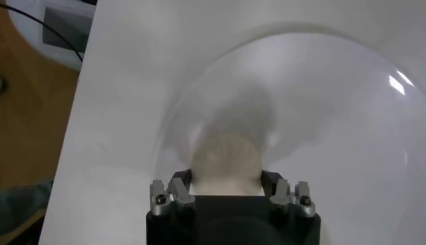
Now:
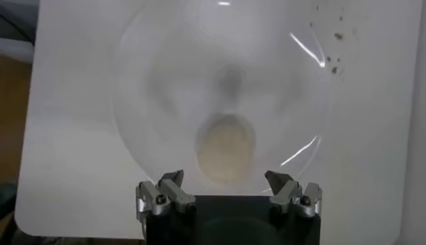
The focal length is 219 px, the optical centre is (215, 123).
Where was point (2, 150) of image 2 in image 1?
[41, 148]
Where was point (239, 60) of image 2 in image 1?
[320, 139]
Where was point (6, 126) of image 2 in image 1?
[47, 126]
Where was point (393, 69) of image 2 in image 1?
out of view
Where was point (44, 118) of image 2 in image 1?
[73, 185]
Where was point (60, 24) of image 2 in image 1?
[105, 74]
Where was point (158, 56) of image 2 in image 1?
[217, 126]
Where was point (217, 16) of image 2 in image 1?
[300, 82]
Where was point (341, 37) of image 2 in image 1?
out of view
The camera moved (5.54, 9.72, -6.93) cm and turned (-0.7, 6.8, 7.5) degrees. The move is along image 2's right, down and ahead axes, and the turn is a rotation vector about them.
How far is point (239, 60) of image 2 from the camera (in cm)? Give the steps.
In image 1: (320, 139)
Lens distortion: small
With the camera's turn undone = (320, 139) rotated by (0.7, -6.8, -7.5) degrees = (291, 124)
Disparity in y = 124 - 60 = 64 px
Pixels from centre = 124 - 123 = 1 px
Depth = (focal length * move down - pixels from centre * move ahead) / disparity = (219 * 9.72 - 1 * (-6.93)) / 64 = (2128.68 - (-6.93)) / 64 = 2135.61 / 64 = 33.4 cm
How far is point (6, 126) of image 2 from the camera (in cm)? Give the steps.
In image 1: (47, 126)
Lens distortion: small
With the camera's turn undone = (47, 126) rotated by (0.7, -6.8, -7.5) degrees = (4, 150)
Disparity in y = 150 - 126 = 24 px
Pixels from centre = 150 - 123 = 27 px
Depth = (focal length * move down - pixels from centre * move ahead) / disparity = (219 * 9.72 - 27 * (-6.93)) / 24 = (2128.68 - (-187.11)) / 24 = 2315.79 / 24 = 96.5 cm
